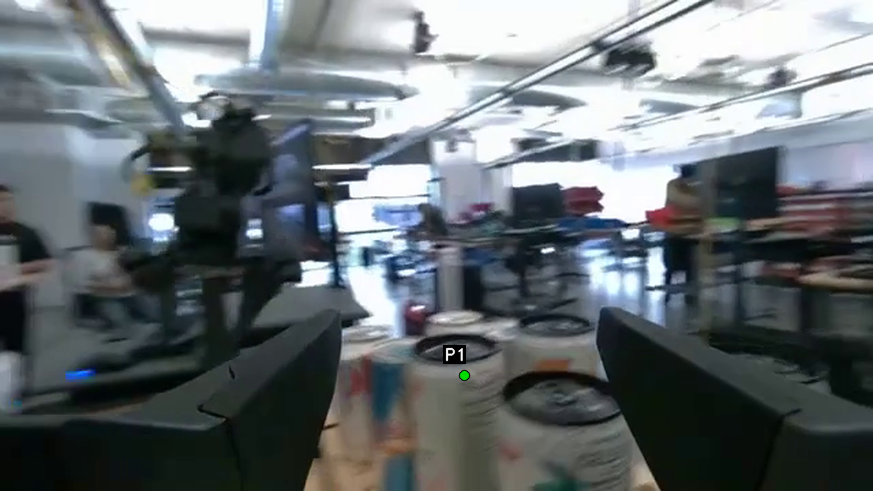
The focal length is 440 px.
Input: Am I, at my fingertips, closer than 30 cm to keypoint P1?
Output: yes
